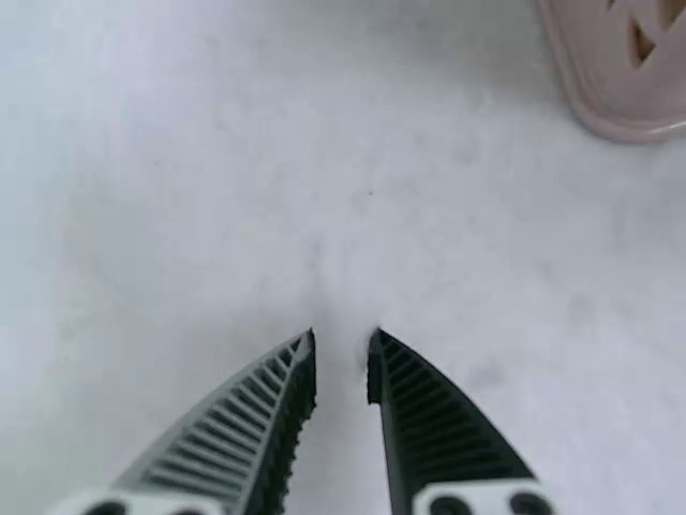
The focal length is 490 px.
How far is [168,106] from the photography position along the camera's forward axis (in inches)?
6.72

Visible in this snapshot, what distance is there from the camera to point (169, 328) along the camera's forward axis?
6.58 inches

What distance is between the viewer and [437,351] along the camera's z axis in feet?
0.517

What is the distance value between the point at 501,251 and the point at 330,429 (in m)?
0.080

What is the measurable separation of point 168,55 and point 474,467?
0.160 meters

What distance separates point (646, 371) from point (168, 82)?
183 mm

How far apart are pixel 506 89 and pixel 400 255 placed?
2.51 inches

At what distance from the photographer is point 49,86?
0.174 meters

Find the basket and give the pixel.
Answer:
(622,86)

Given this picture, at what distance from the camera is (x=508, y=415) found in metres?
0.154

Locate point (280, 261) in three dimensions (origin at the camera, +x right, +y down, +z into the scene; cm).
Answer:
(-1.8, 0.3, 16.5)

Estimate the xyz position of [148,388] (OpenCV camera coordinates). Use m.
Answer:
(-0.063, 0.046, 0.166)

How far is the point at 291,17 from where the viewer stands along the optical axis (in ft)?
0.551

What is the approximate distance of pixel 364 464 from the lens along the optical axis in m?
0.159

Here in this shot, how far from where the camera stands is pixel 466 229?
6.23 inches
